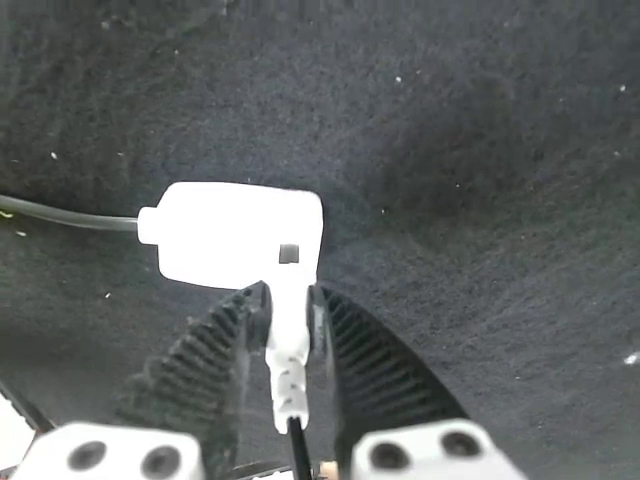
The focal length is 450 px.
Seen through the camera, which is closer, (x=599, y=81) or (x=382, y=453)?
(x=382, y=453)

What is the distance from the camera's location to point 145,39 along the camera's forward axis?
0.380 feet

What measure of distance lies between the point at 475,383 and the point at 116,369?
0.16 m

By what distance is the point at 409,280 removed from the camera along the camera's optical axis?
0.540 ft

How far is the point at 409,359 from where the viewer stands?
0.318 ft

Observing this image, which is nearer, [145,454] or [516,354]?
[145,454]

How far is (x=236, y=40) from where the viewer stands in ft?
0.38

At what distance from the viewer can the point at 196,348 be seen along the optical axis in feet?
0.33

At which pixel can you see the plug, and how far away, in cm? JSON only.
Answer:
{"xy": [289, 350], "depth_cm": 12.3}

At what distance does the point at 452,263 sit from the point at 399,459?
9.5 cm

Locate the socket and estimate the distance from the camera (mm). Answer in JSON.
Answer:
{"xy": [241, 234], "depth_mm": 144}

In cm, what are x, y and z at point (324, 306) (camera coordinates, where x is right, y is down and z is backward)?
(0.3, 1.9, -11.9)

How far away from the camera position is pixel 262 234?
0.14 metres

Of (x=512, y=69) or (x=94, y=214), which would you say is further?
(x=94, y=214)

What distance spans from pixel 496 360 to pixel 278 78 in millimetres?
146

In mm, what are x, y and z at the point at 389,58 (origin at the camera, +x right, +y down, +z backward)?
(19, -44, -116)

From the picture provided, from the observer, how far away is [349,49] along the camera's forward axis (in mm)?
115

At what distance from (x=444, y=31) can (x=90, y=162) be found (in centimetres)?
10.8

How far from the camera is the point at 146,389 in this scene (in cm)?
8.7
